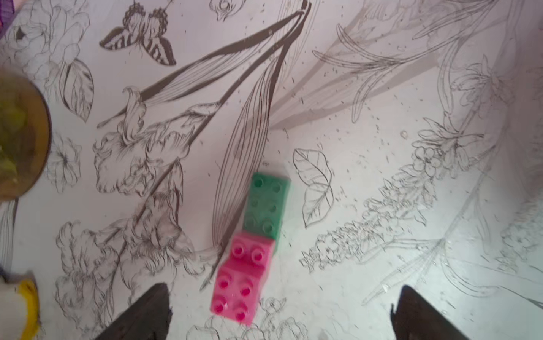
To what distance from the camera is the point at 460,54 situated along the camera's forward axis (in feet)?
0.653

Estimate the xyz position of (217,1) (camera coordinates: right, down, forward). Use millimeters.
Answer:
(-53, -159, 252)

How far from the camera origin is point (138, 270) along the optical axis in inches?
10.77

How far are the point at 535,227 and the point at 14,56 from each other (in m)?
0.553

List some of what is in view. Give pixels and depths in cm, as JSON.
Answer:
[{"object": "green brick", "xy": [266, 203], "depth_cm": 21.9}]

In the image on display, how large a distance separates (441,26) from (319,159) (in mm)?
147

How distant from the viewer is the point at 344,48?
0.728 ft

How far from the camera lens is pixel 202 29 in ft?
0.839

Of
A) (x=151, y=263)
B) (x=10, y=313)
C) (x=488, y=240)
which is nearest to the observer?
(x=488, y=240)

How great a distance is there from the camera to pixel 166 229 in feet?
0.873

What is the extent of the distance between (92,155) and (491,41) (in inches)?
15.47

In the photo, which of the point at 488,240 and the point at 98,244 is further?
the point at 98,244

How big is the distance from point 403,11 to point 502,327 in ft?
0.821

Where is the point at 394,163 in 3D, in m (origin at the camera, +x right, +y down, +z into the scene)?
(0.105, -0.006, 0.213)

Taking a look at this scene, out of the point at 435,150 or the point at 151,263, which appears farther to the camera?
the point at 151,263

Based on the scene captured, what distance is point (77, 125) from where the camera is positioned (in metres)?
0.293

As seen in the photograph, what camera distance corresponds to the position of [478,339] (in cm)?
19.9

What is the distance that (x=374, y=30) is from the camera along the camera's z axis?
8.48 inches
